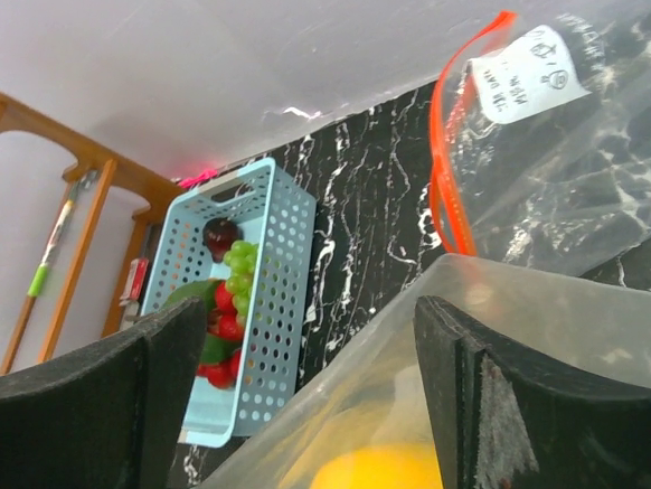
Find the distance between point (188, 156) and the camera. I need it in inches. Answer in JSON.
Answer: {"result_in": 28.9}
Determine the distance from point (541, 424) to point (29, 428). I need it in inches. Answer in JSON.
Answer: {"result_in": 3.0}
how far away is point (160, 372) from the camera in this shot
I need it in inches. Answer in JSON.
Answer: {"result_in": 4.4}
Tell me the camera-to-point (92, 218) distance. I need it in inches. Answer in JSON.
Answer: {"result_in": 22.1}
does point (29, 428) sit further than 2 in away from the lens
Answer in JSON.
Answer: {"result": true}
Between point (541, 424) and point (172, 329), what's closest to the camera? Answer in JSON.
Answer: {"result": "point (541, 424)"}
